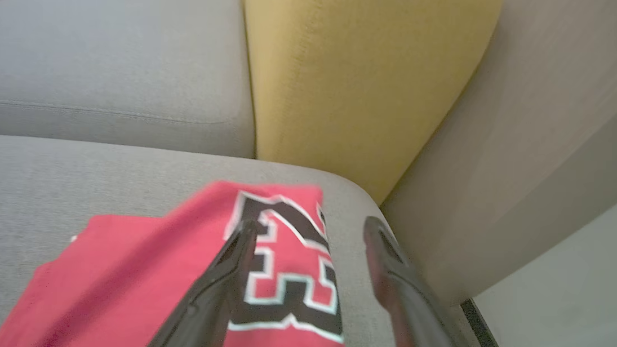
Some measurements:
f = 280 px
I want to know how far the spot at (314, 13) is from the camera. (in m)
About 0.369 metres.
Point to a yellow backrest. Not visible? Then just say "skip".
(362, 76)
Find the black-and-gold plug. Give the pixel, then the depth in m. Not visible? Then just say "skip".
skip
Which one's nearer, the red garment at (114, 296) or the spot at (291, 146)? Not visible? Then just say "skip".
The red garment at (114, 296).
